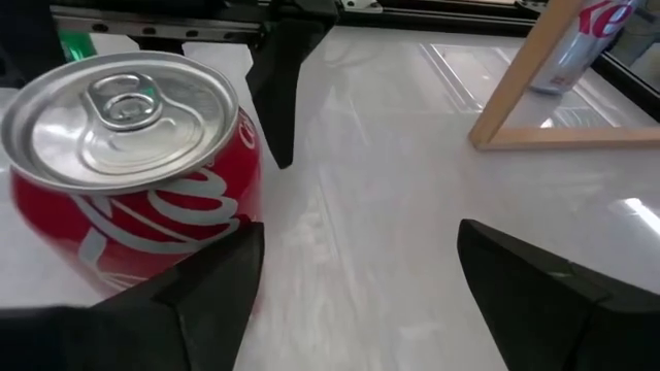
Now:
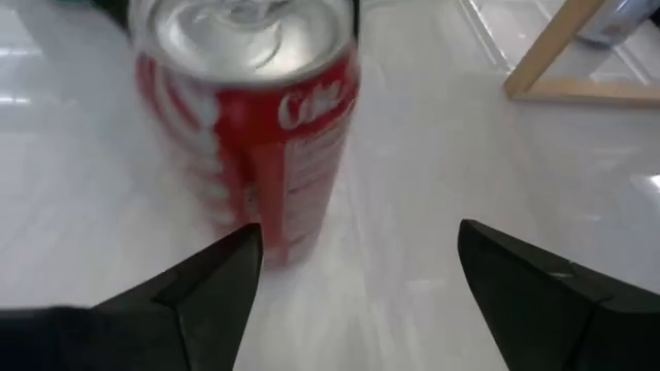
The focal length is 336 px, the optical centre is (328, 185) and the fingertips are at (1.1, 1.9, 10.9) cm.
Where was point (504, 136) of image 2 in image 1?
[476, 183]
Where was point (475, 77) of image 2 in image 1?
[445, 122]
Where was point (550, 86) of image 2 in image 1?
[511, 136]
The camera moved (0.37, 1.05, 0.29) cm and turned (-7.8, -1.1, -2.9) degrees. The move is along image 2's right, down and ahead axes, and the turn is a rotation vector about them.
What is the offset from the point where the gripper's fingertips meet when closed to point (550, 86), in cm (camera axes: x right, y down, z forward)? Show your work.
Match in image 1: (511, 136)
Lens distortion: too large to triangulate
Depth: about 28.2 cm
Right of the camera: about 18.8 cm
Down from the camera: about -8.4 cm
Offset = (right, down, depth) - fingertips = (18.8, -8.4, 28.2) - (1.1, 1.9, 10.9) = (17.7, -10.3, 17.3) cm
Between the fingers? no
